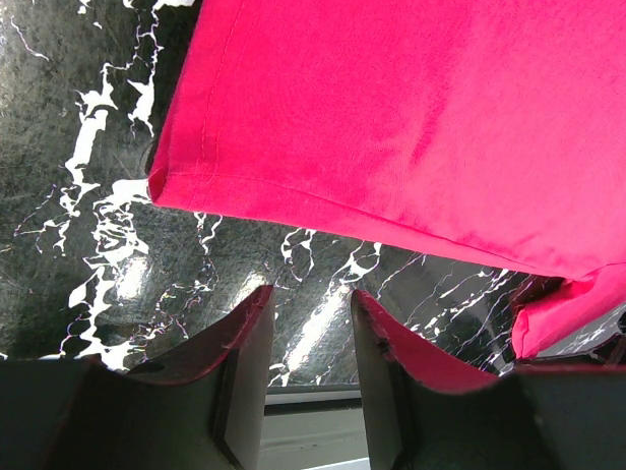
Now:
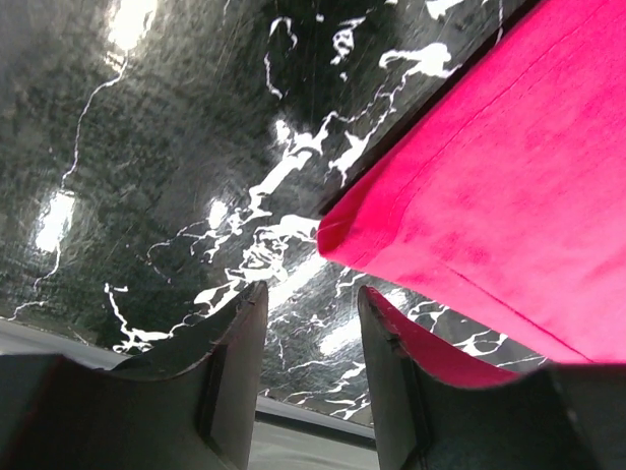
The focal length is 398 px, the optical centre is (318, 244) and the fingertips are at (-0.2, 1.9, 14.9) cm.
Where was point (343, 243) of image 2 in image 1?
[167, 184]
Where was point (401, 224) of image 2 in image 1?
[218, 154]
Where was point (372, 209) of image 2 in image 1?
[181, 145]
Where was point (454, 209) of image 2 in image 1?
[263, 128]
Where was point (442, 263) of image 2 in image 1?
[279, 186]
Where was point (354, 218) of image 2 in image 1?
[168, 158]
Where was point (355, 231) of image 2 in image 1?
[172, 169]
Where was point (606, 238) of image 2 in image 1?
[405, 121]
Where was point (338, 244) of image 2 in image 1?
[164, 187]
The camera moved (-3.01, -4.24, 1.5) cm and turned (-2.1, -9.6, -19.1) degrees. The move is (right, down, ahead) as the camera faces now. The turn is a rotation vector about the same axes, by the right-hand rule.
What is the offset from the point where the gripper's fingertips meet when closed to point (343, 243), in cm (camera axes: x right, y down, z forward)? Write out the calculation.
Same point in image 1: (167, 184)
Lens distortion: small
Without the rotation = (167, 184) rotated by (2.1, 9.6, 19.1) degrees = (266, 138)
Shift in y = 138 - 243 = -105 px
Pixels from centre = 138 - 244 = -106 px
Depth = (focal length · move down - pixels from centre · move ahead) / shift = (398 · (-4.24) - (-106) · 1.5) / (-105) = (-1687.52 - (-159)) / (-105) = -1528.52 / (-105) = 14.6 cm
Right of the camera = (x - centre x) · depth / focal length = (343 - 318) · 14.6 / 398 = 0.9 cm
Down from the camera = (y - centre y) · depth / focal length = (243 - 244) · 14.6 / 398 = 0.0 cm
Offset = (right, down, depth) - fingertips = (0.9, 0.0, 14.6) - (-0.2, 1.9, 14.9) = (1.1, -1.9, -0.3) cm
If I closed now, would that point be between the fingertips? maybe
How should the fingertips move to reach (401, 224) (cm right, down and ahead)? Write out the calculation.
Same point in image 1: (218, 154)
Lens distortion: small
Without the rotation = (218, 154) rotated by (2.1, 9.6, 19.1) degrees = (321, 124)
Shift in y = 124 - 224 = -100 px
Pixels from centre = 124 - 244 = -120 px
Depth = (focal length · move down - pixels from centre · move ahead) / shift = (398 · (-4.24) - (-120) · 1.5) / (-100) = (-1687.52 - (-180)) / (-100) = -1507.52 / (-100) = 15.1 cm
Right of the camera = (x - centre x) · depth / focal length = (401 - 318) · 15.1 / 398 = 3.1 cm
Down from the camera = (y - centre y) · depth / focal length = (224 - 244) · 15.1 / 398 = -0.8 cm
Offset = (right, down, depth) - fingertips = (3.1, -0.8, 15.1) - (-0.2, 1.9, 14.9) = (3.3, -2.7, 0.2) cm
If I closed now, would that point be between the fingertips? no
